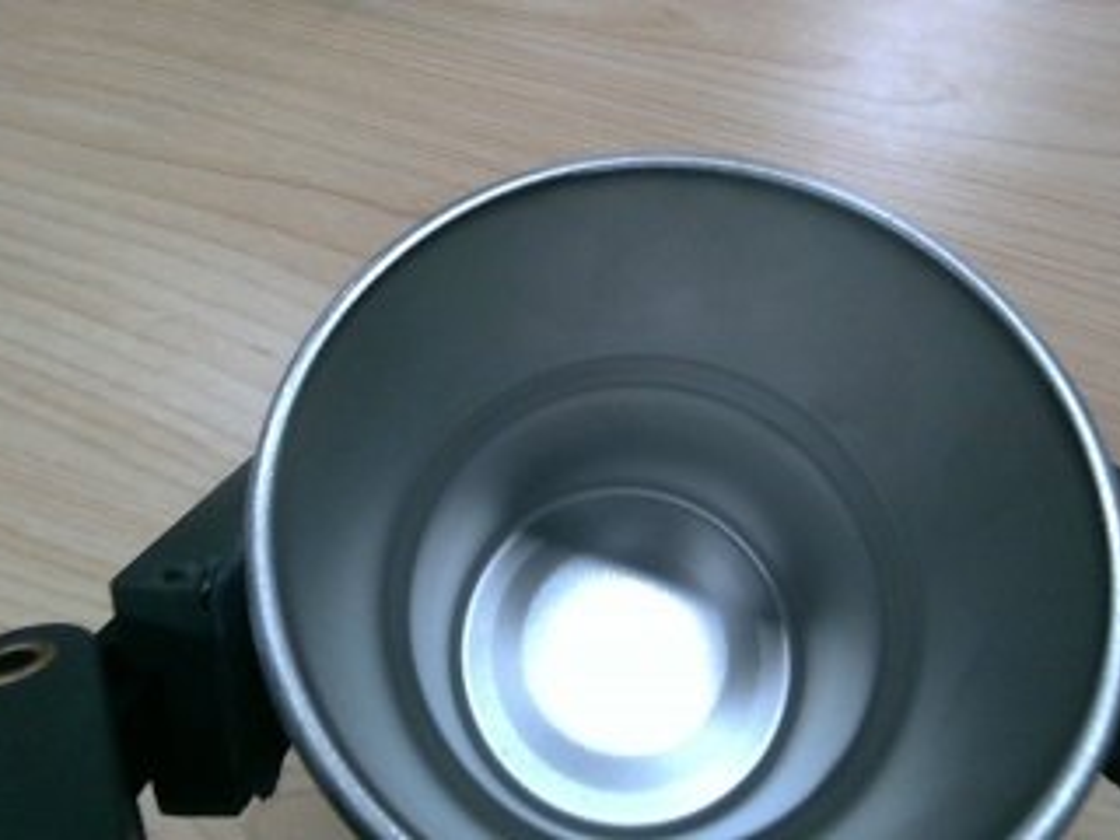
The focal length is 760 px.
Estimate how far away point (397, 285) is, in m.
0.07
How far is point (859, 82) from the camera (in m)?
0.21
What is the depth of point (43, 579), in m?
0.15
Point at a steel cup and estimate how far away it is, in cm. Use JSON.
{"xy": [680, 509], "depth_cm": 12.5}
